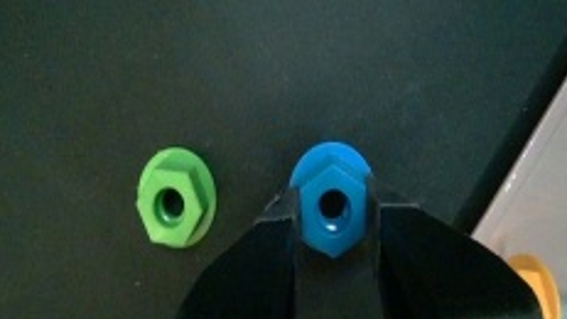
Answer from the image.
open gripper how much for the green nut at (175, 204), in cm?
3.1 cm.
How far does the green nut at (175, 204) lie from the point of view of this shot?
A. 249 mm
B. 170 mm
B
